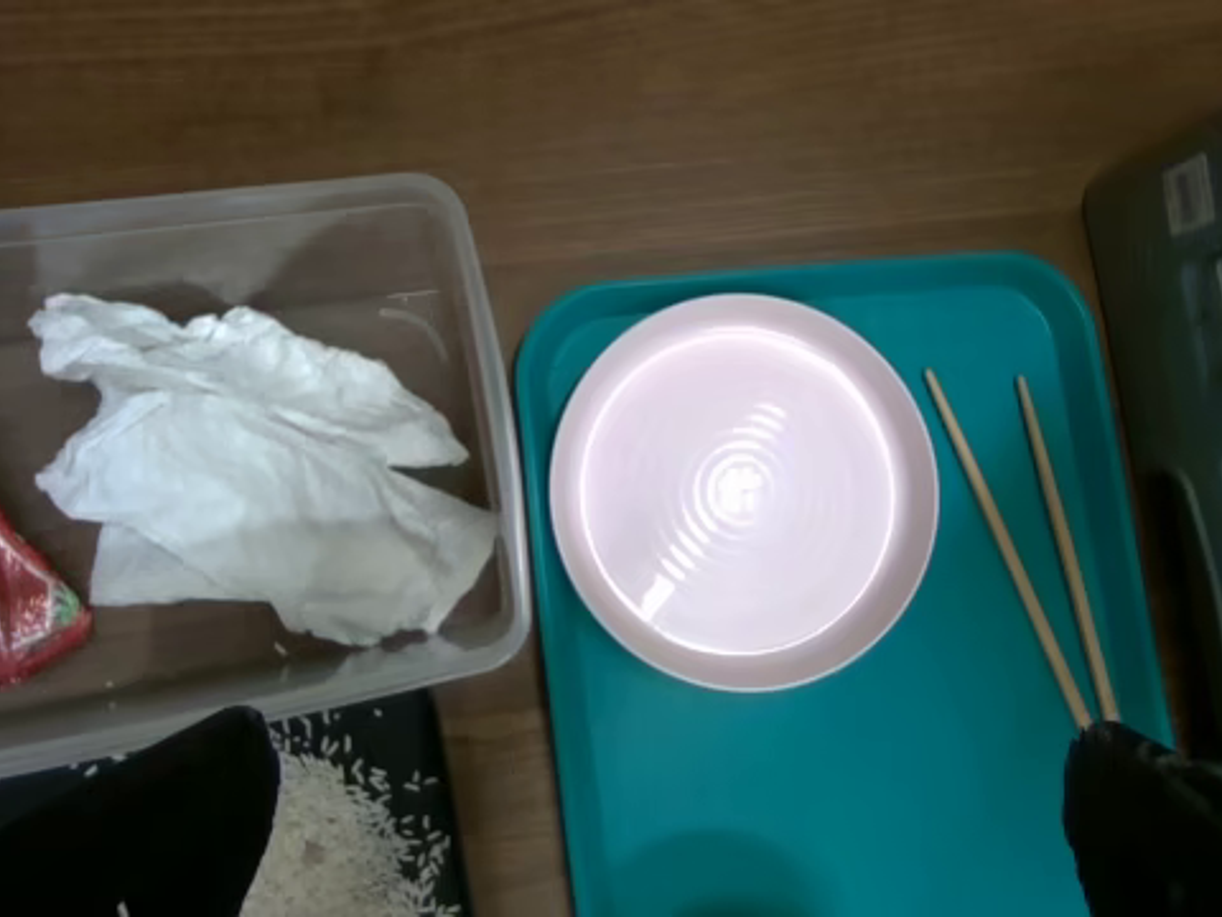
[request] Sorting the red sauce packet at (24, 615) and the thin wooden chopstick at (953, 424) by pixel row counted from the top, largest first, which ends up first in the list: the red sauce packet at (24, 615) or the thin wooden chopstick at (953, 424)?
a) the thin wooden chopstick b) the red sauce packet
[reply] b)
[request] Printing this photo line by line beginning at the top, would the red sauce packet at (24, 615) start printing earlier than the thin wooden chopstick at (953, 424)?
a) no b) yes
[reply] a)
[request] Someone meant to say 'the right one' of the red sauce packet at (24, 615) and the thin wooden chopstick at (953, 424), as the camera sees them, but said 'the left one' by mistake. Which did they intend, the red sauce packet at (24, 615) or the thin wooden chopstick at (953, 424)?
a) the red sauce packet b) the thin wooden chopstick
[reply] b)
[request] Wedging a spacer between the thin wooden chopstick at (953, 424) and the red sauce packet at (24, 615), should it be placed just left or right of the thin wooden chopstick at (953, 424) in the image?
a) left b) right
[reply] a)
